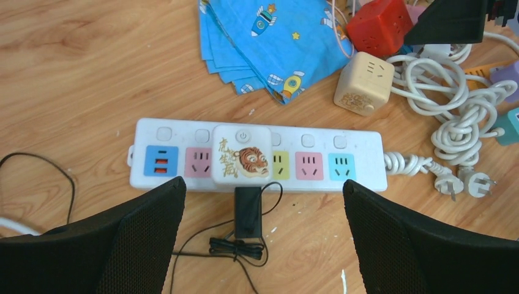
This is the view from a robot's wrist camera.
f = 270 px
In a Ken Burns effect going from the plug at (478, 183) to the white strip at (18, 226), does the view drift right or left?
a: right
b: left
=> b
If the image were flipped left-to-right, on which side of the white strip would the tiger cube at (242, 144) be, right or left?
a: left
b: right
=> a
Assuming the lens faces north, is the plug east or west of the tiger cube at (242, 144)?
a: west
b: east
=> b
